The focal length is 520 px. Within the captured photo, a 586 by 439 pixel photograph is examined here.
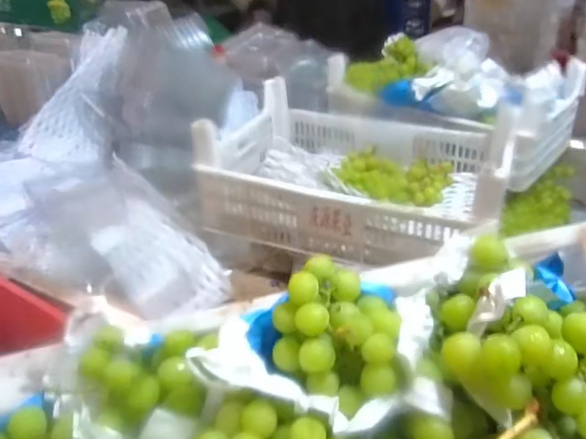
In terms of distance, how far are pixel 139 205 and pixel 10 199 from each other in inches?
12.30

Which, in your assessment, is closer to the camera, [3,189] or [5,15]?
[3,189]

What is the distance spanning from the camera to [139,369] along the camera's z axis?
1.299 feet

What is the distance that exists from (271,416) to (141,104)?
37.81 inches

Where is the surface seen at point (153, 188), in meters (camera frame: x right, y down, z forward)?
(-0.319, -0.071, 1.197)

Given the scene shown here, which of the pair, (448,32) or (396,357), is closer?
(396,357)

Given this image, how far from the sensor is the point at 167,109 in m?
1.19

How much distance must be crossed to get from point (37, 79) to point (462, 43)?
1126 millimetres

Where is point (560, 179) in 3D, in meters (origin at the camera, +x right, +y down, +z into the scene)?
(0.676, -0.101, 1.277)

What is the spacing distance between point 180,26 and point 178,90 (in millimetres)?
412

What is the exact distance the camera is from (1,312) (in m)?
1.14

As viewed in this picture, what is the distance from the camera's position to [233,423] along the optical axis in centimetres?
38.2

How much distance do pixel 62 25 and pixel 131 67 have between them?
428 mm

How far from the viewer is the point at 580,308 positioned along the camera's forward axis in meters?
0.43

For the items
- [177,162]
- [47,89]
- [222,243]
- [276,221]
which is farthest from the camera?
[47,89]

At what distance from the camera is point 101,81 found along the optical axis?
1.37m

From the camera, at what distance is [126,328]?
434 mm

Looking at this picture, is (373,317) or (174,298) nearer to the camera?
(373,317)

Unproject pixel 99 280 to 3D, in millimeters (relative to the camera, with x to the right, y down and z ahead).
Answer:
(-380, 121, 1035)

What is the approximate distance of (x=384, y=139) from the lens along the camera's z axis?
3.937 ft

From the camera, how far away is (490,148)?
3.640ft

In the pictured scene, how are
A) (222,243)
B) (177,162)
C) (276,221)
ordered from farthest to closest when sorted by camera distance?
(177,162)
(222,243)
(276,221)

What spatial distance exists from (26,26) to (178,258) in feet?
3.16
